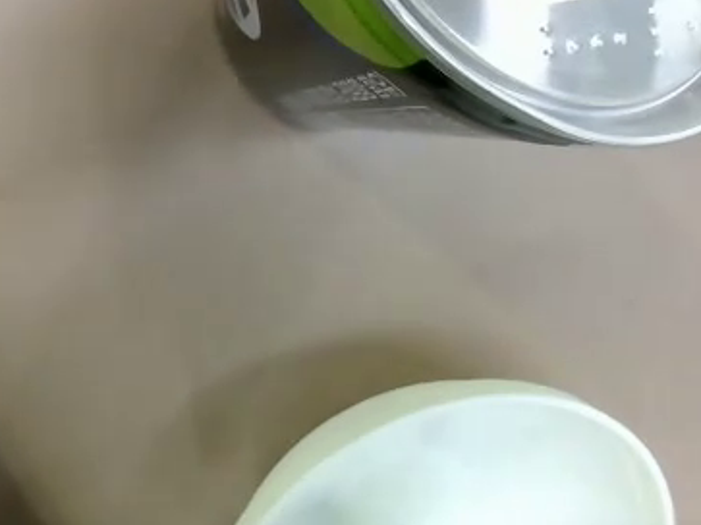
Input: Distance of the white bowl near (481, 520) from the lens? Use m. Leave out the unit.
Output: 0.158
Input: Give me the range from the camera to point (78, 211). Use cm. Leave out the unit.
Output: 15.0
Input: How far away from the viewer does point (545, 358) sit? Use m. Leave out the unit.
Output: 0.207
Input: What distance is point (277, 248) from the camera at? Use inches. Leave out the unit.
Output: 6.7
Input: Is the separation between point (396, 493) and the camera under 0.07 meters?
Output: No
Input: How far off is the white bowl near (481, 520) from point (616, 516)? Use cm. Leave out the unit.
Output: 3.5
